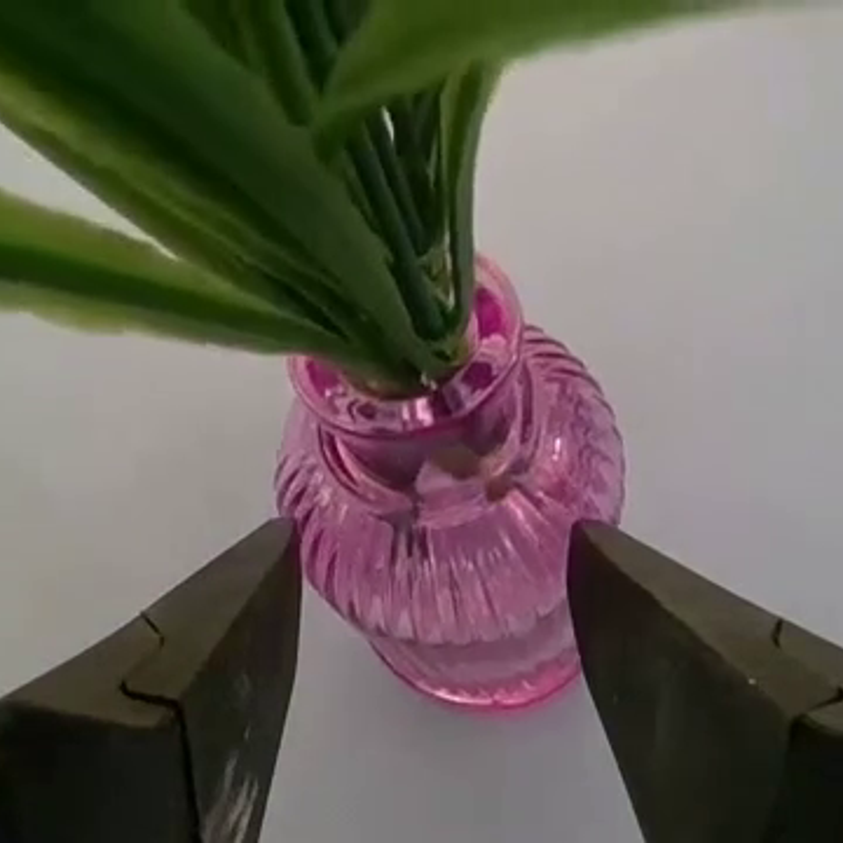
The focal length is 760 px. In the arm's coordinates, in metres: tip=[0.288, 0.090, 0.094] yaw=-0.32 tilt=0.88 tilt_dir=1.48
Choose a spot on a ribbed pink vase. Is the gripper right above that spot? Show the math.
Ribbed pink vase: pixel (441, 483)
Going straight down, the gripper lands at: (458, 591)
Offset right in the picture ~ 0.000 m
Offset up in the picture ~ 0.013 m
Picture right, in the arm's axes = (cos(yaw), sin(yaw)) = (cos(-0.32), sin(-0.32)) = (0.949, -0.315)
Picture up, in the arm's axes = (-sin(yaw), cos(yaw)) = (0.315, 0.949)
Move = offset right * picture right + offset up * picture up = 0.000 * (0.949, -0.315) + 0.013 * (0.315, 0.949) = (0.004, 0.012) m
Goal = tip + move = (0.288, 0.090) + (0.004, 0.012) = (0.292, 0.102) m
Length of the move = sqrt(0.004**2 + 0.012**2) = 0.013 m
Lined up (within 0.02 m)? 0.013 < 0.02, so yes
